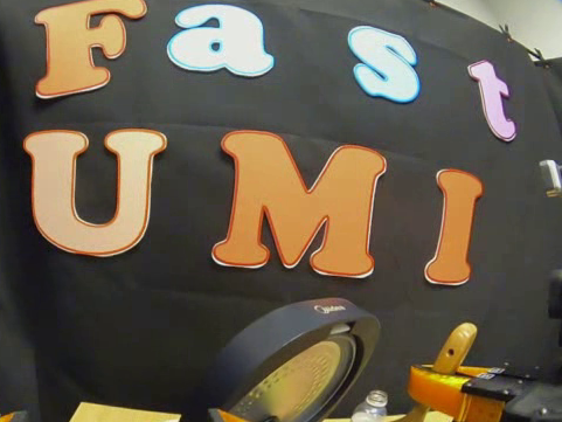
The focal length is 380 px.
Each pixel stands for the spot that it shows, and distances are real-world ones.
Determine the distance from pixel x=206, y=297 to pixel x=402, y=164.
Around 56 cm
What distance separates pixel x=53, y=406 from pixel x=60, y=205?
Around 66 cm
Depth to pixel x=402, y=164, please.
Around 84 cm
Estimate how far from the lens pixel x=314, y=20 is.
Around 82 cm
How far are pixel x=314, y=20 and pixel x=47, y=135 from each other?
Around 71 cm
What is the distance between the camera and pixel x=53, y=406?
Around 76 cm
Measured from the camera, is pixel x=281, y=410 farther than pixel x=60, y=205?
No
